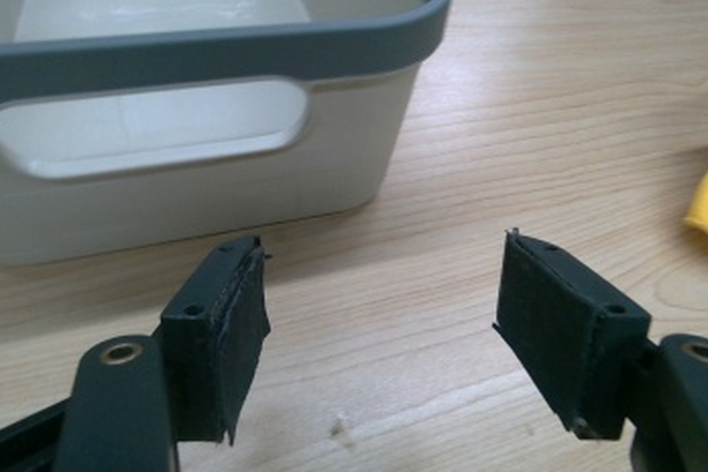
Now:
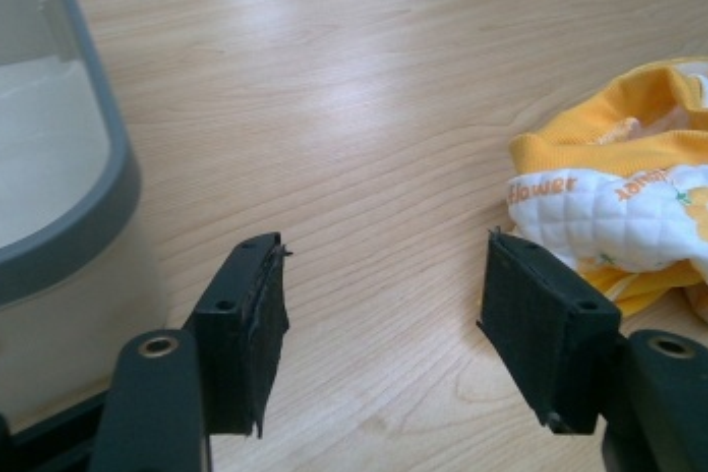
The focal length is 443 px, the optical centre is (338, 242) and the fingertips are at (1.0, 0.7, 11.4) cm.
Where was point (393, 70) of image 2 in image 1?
[574, 24]
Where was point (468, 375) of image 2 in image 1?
[667, 285]
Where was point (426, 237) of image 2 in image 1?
[618, 164]
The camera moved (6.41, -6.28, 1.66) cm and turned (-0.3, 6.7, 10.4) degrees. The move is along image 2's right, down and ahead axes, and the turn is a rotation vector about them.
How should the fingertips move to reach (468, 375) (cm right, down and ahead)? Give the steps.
Same point in image 1: (667, 285)
Lens distortion: small
With the camera's turn undone = (667, 285) rotated by (0.3, -6.7, -10.4) degrees = (595, 228)
Parallax in y = 228 - 375 = -147 px
Pixels from centre = 228 - 242 = -14 px
Depth = (focal length × move down - pixels from centre × move ahead) / parallax = (443 × (-6.28) - (-14) × 1.66) / (-147) = (-2782.04 - (-23.24)) / (-147) = -2758.8 / (-147) = 18.8 cm
Right of the camera = (x - centre x) × depth / focal length = (468 - 338) × 18.8 / 443 = 5.5 cm
Down from the camera = (y - centre y) × depth / focal length = (375 - 242) × 18.8 / 443 = 5.6 cm
From the fingertips = (right, down, depth) - fingertips = (5.5, 5.6, 18.8) - (1.0, 0.7, 11.4) = (4.5, 4.9, 7.4) cm
Between the fingers? no
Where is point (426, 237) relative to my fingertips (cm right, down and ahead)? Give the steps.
Same point in image 1: (618, 164)
Lens distortion: small
With the camera's turn undone = (618, 164) rotated by (0.3, -6.7, -10.4) degrees = (533, 125)
Parallax in y = 125 - 237 = -112 px
Pixels from centre = 125 - 242 = -117 px
Depth = (focal length × move down - pixels from centre × move ahead) / parallax = (443 × (-6.28) - (-117) × 1.66) / (-112) = (-2782.04 - (-194.22)) / (-112) = -2587.82 / (-112) = 23.1 cm
Right of the camera = (x - centre x) × depth / focal length = (426 - 338) × 23.1 / 443 = 4.6 cm
Down from the camera = (y - centre y) × depth / focal length = (237 - 242) × 23.1 / 443 = -0.3 cm
From the fingertips = (right, down, depth) - fingertips = (4.6, -0.3, 23.1) - (1.0, 0.7, 11.4) = (3.6, -1.0, 11.7) cm
Between the fingers? no
